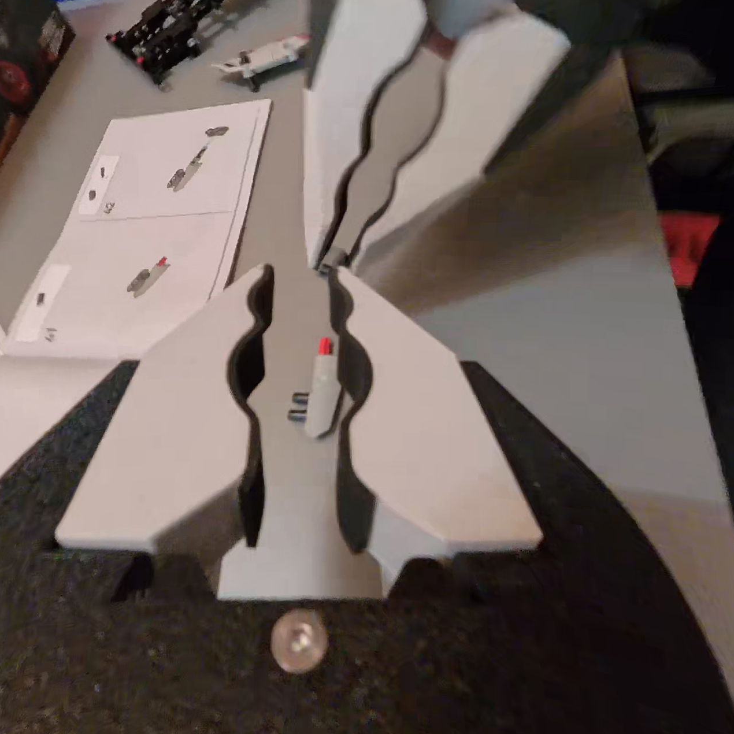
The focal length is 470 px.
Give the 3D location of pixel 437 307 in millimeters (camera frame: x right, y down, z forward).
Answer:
(31, -31, 225)

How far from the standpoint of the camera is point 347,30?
0.131 m

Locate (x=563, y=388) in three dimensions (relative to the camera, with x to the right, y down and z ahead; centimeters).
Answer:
(7.8, 0.6, 20.6)

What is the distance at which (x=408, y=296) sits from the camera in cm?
22.9

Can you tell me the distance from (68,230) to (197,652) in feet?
1.002

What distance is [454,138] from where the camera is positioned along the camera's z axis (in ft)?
0.472

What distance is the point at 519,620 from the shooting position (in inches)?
2.43

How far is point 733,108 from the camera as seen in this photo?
1.011 metres

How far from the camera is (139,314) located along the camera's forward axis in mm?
236

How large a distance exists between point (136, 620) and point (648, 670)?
2.23 inches

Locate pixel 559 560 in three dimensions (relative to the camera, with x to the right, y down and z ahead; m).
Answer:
(0.024, 0.025, 0.069)

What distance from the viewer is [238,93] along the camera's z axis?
0.302 m

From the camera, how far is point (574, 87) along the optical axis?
13.4 cm

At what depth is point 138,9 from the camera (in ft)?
1.199
